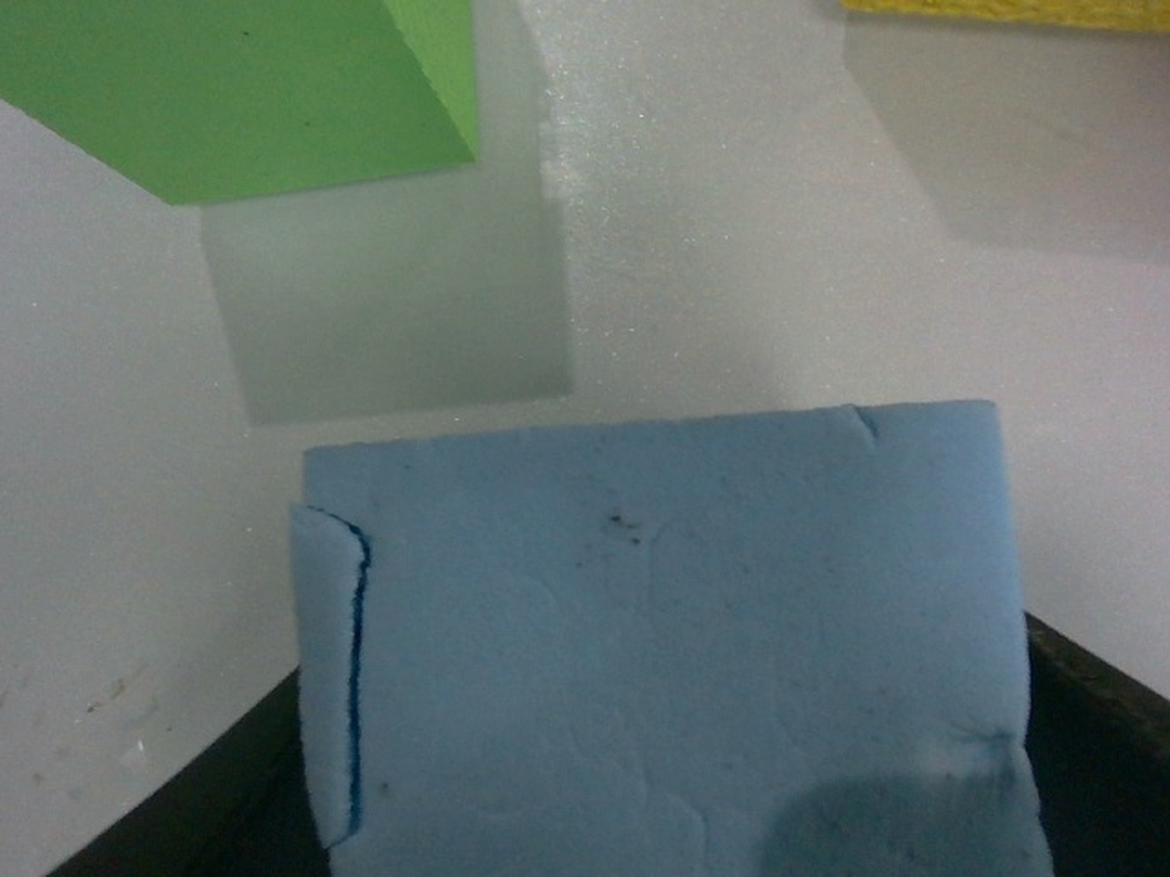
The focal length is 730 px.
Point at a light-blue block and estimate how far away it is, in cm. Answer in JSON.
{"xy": [717, 647], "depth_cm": 6.1}
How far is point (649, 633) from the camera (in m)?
0.062
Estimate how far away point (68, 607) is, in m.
0.141
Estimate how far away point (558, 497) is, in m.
0.064
